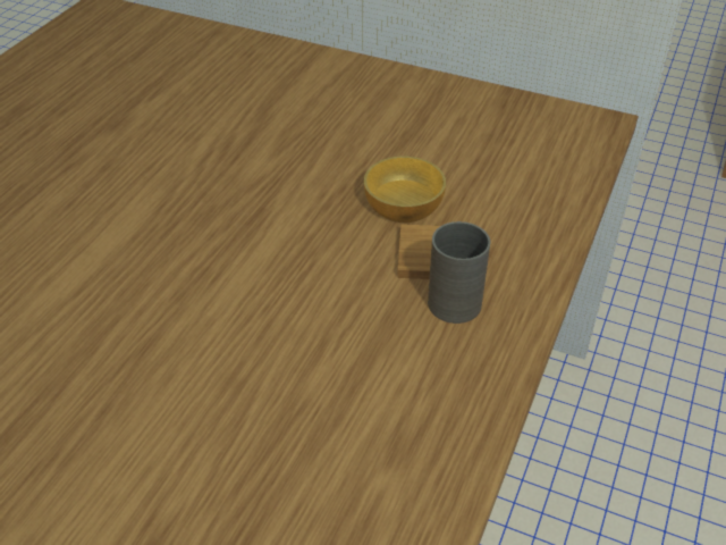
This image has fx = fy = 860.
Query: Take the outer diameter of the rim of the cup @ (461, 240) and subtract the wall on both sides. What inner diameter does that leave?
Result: 0.05 m.
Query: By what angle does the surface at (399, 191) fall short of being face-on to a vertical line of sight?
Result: 0 degrees.
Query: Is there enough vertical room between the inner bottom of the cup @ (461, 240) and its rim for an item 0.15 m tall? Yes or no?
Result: No.
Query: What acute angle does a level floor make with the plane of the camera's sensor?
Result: 46 degrees.
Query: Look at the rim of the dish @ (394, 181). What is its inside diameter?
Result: 0.09 m.
